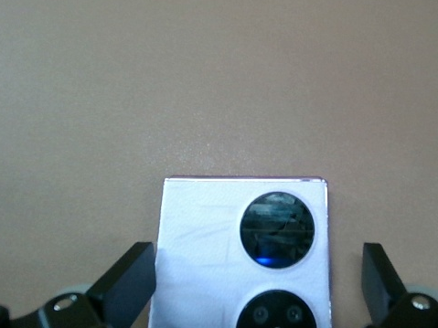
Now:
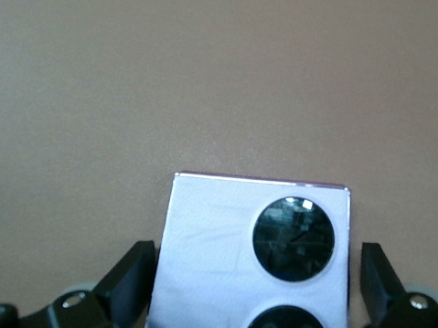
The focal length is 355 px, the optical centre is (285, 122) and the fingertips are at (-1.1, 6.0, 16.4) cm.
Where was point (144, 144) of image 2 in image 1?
[143, 147]
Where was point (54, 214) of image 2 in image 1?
[61, 214]
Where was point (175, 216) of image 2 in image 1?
[167, 217]
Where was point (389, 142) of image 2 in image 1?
[372, 140]
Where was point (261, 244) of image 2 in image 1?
[248, 237]
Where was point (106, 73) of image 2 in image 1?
[104, 80]
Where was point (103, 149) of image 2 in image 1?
[104, 152]
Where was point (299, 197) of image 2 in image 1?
[280, 192]
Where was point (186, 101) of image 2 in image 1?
[181, 106]
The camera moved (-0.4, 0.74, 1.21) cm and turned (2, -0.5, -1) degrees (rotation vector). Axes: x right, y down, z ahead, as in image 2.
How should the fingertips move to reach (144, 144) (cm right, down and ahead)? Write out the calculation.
Match in image 1: (143, 147)
Lens distortion: small
With the camera's turn undone = (143, 147) rotated by (-2, 0.5, 1) degrees = (146, 157)
Parallax in y = 157 - 144 = 13 px
Pixels from centre = 157 - 122 = 35 px
Depth = (focal length · move down - pixels from centre · move ahead) / parallax = (355 · 0.74 - 35 · 1.21) / 13 = (262.7 - 42.35) / 13 = 220.35 / 13 = 16.9 cm
Right of the camera = (x - centre x) · depth / focal length = (144 - 285) · 16.9 / 355 = -6.7 cm
Down from the camera = (y - centre y) · depth / focal length = (144 - 122) · 16.9 / 355 = 1.0 cm
Offset = (right, down, depth) - fingertips = (-6.7, 1.0, 16.9) - (-1.1, 6.0, 16.4) = (-5.6, -5.0, 0.5) cm
Is that point where the fingertips would close? no
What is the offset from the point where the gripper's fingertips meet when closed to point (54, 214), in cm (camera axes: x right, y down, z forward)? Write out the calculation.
Match in image 1: (61, 214)
Lens distortion: small
With the camera's turn undone = (61, 214) rotated by (-2, 0.5, 1) degrees = (62, 223)
Parallax in y = 223 - 214 = 9 px, too small to triangulate
Estimated depth ≈ 15.9 cm
Right of the camera ≈ -10.5 cm
Down from the camera ≈ 4.1 cm
Offset = (right, down, depth) - fingertips = (-10.5, 4.1, 15.9) - (-1.1, 6.0, 16.4) = (-9.4, -1.9, -0.5) cm
Is that point where the fingertips would close? no
